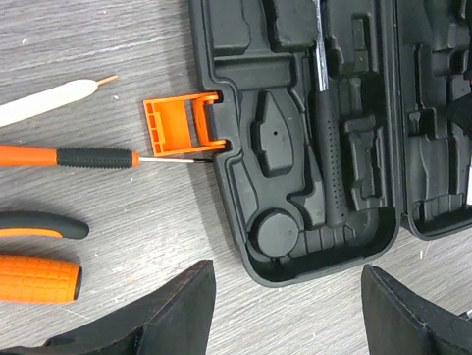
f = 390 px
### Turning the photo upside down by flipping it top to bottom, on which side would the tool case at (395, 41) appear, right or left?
right

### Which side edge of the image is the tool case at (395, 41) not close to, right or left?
left

